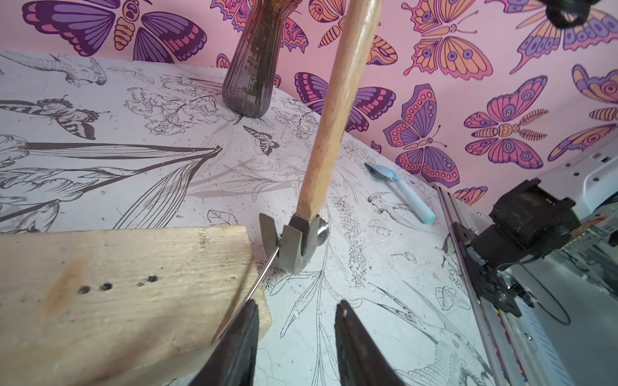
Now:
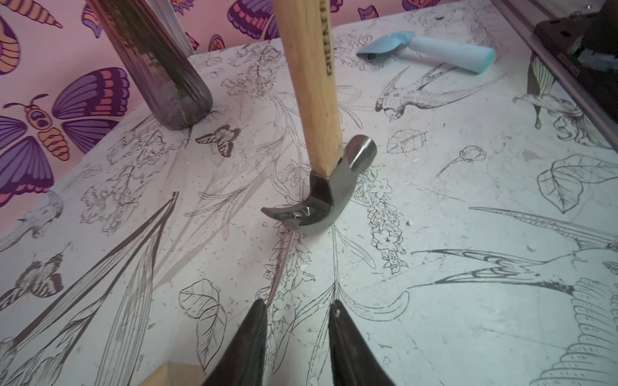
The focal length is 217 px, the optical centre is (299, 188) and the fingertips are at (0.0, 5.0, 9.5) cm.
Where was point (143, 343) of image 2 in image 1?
[169, 223]
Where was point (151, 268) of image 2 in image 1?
[187, 180]
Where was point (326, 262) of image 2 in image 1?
[318, 257]
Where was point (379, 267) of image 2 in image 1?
[349, 278]
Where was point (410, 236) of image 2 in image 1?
[370, 274]
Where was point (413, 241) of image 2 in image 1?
[371, 277]
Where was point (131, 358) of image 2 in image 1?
[156, 226]
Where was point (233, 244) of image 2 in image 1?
[258, 208]
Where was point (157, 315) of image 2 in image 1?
[186, 213]
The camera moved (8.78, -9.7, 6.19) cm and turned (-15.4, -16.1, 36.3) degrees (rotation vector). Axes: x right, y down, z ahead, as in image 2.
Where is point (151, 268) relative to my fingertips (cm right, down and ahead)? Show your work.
In image 1: (187, 180)
Lens distortion: small
Without the rotation = (187, 180) rotated by (15.4, 16.1, -36.3) degrees = (250, 172)
Disparity in x = 250 − 151 = 99 px
Pixels from centre = 250 − 299 = -49 px
Depth = (focal length × move right − pixels from centre × move ahead) / disparity = (217 × 8.78 − (-49) × 6.19) / 99 = (1905.26 − (-303.31)) / 99 = 2208.57 / 99 = 22.3 cm
Right of the camera ≈ -15.1 cm
Down from the camera ≈ 7.7 cm
From the fingertips = (right, down, depth) − fingertips = (-15.1, 7.7, 22.3) − (0.0, 5.0, 9.5) = (-15.1, 2.7, 12.8) cm
Would the fingertips close on that exact spot? no
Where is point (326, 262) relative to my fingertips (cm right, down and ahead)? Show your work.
In image 1: (318, 257)
Lens distortion: small
Without the rotation = (318, 257) rotated by (15.4, 16.1, -36.3) degrees = (399, 158)
Disparity in y = 158 − 262 = -104 px
Pixels from centre = 158 − 188 = -30 px
Depth = (focal length × move down − pixels from centre × move ahead) / disparity = (217 × (-9.7) − (-30) × 6.19) / (-104) = (-2104.9 − (-185.7)) / (-104) = -1919.2 / (-104) = 18.5 cm
Right of the camera ≈ 2.3 cm
Down from the camera ≈ 5.9 cm
From the fingertips = (right, down, depth) − fingertips = (2.3, 5.9, 18.5) − (0.0, 5.0, 9.5) = (2.3, 0.9, 9.0) cm
Would the fingertips close on that exact spot? no
